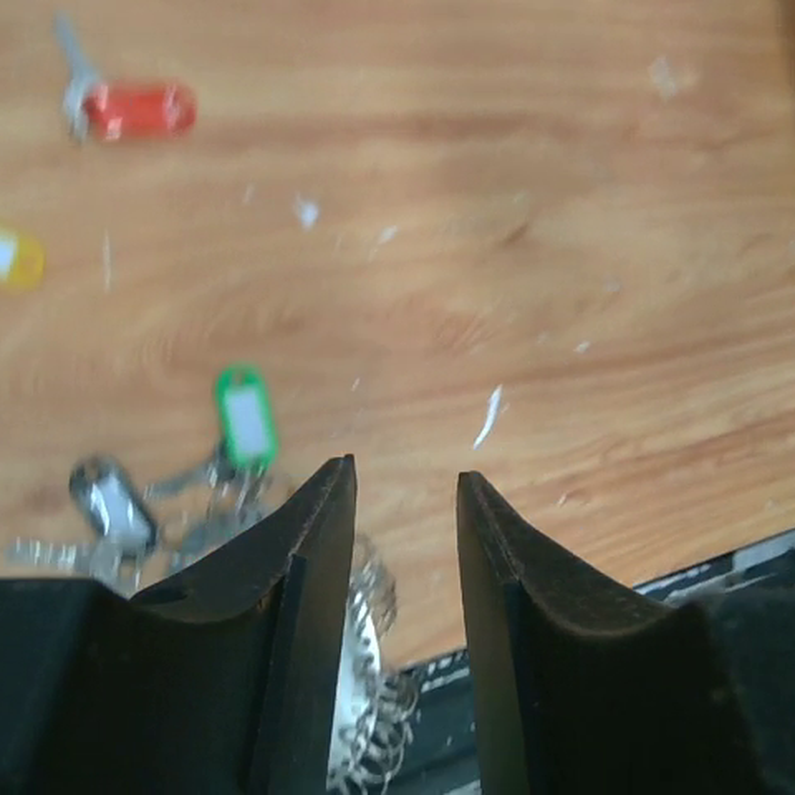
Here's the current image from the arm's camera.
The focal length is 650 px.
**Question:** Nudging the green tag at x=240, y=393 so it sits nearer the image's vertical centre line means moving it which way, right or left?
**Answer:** Right.

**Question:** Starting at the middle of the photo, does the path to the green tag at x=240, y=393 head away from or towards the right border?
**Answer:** Away from.

